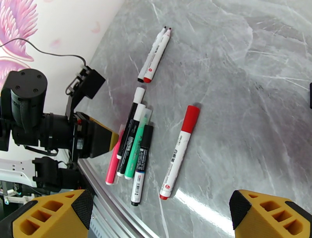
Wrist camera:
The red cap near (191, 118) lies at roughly 0.23 metres from the camera.
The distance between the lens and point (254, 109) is 0.19 metres.
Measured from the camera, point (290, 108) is 0.15 metres away.
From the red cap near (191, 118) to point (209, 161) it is 0.06 metres.
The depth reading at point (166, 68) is 0.30 metres.
